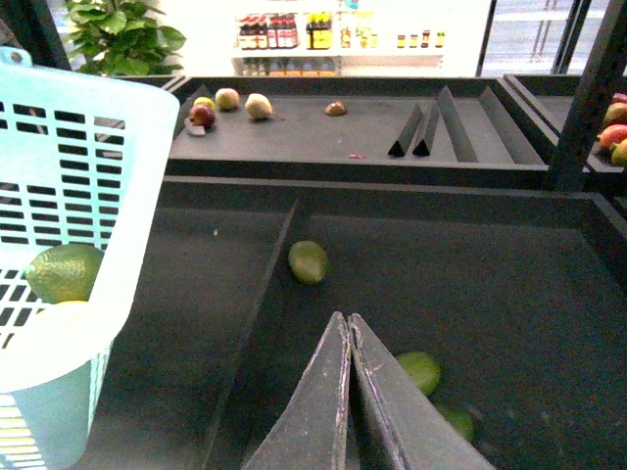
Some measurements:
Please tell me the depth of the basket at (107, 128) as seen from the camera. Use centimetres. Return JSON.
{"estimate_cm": 34.4}
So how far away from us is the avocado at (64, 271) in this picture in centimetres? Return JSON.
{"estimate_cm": 34.6}
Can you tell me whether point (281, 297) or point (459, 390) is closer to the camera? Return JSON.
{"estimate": "point (459, 390)"}
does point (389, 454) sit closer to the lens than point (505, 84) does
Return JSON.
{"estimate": true}
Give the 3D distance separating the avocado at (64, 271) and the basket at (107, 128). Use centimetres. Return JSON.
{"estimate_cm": 13.4}
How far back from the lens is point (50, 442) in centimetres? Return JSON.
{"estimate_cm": 23.3}
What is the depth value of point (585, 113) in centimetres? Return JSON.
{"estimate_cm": 68.4}
